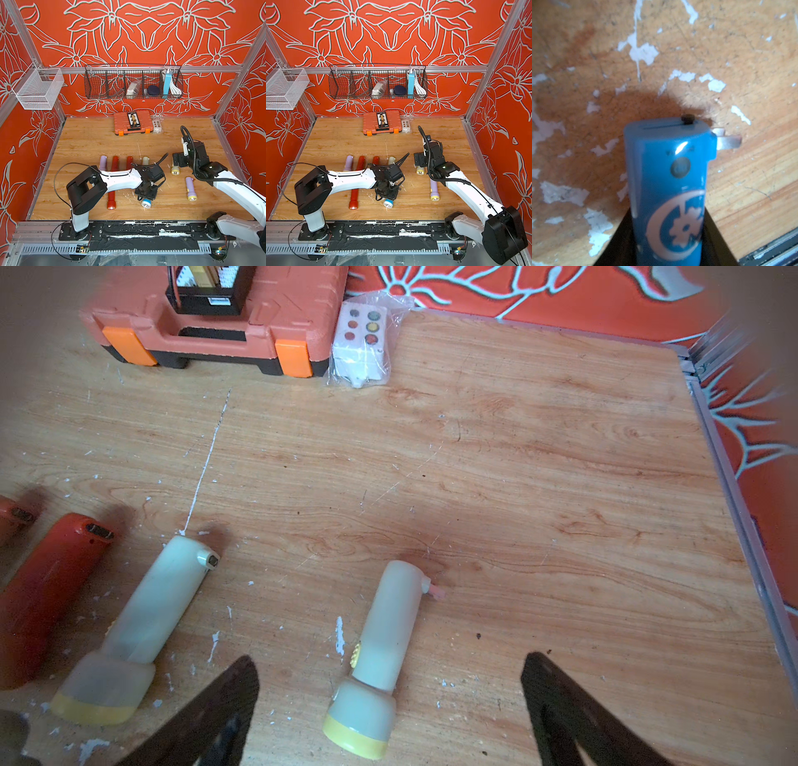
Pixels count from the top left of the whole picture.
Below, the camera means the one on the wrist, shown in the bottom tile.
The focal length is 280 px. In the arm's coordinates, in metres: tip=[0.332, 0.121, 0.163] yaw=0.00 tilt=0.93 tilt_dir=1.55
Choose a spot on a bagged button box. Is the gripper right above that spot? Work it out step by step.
Bagged button box: pixel (360, 348)
Spot straight below the gripper: (387, 664)
Offset right in the picture ≈ -0.035 m
Offset up in the picture ≈ 0.299 m
Picture right, in the arm's axes = (cos(yaw), sin(yaw)) = (cos(0.00), sin(0.00)) = (1.000, 0.000)
Picture up, in the arm's axes = (-sin(yaw), cos(yaw)) = (0.000, 1.000)
Move = offset right · picture right + offset up · picture up = -0.035 · (1.000, 0.000) + 0.299 · (0.000, 1.000) = (-0.035, 0.299) m
Target = tip + move = (0.332, 0.121) + (-0.035, 0.299) = (0.297, 0.420) m
Length of the move = √((-0.035)² + 0.299²) = 0.301 m
Lined up (within 0.02 m)? 0.301 ≥ 0.02, so no
